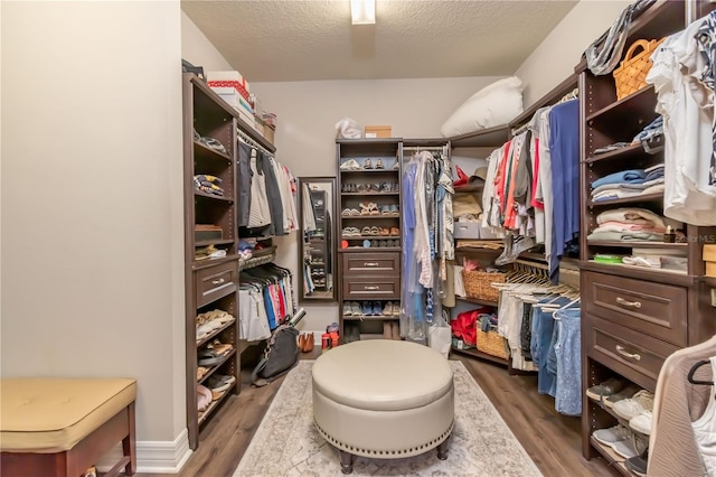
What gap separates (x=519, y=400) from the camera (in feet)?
6.73

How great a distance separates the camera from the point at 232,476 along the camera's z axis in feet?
4.61

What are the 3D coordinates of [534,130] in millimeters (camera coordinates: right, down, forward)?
(1147, -703, 1923)

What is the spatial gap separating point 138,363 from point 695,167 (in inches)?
91.4

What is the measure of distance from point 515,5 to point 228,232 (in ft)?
8.36

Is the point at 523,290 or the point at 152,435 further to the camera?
the point at 523,290

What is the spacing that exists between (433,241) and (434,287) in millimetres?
436

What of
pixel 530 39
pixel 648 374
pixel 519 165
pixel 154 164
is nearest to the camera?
pixel 648 374

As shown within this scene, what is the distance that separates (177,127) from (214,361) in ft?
4.48

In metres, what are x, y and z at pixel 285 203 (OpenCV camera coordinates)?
(-0.63, -0.31, 2.58)

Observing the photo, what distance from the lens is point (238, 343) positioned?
214cm

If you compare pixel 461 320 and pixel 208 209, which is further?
pixel 461 320

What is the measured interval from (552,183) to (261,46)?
8.02 ft

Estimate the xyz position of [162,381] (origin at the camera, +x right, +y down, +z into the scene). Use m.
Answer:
(-0.96, 0.70, 1.45)

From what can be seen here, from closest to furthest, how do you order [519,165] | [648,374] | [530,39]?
[648,374] → [519,165] → [530,39]

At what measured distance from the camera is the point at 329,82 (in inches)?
121

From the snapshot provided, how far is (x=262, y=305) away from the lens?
230 centimetres

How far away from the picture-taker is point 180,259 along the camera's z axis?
4.91 ft

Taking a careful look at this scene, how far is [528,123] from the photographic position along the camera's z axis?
2.12 m

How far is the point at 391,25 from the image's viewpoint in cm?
223

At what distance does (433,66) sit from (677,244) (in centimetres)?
244

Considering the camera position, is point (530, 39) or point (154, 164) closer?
point (154, 164)

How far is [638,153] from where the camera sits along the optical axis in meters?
1.39
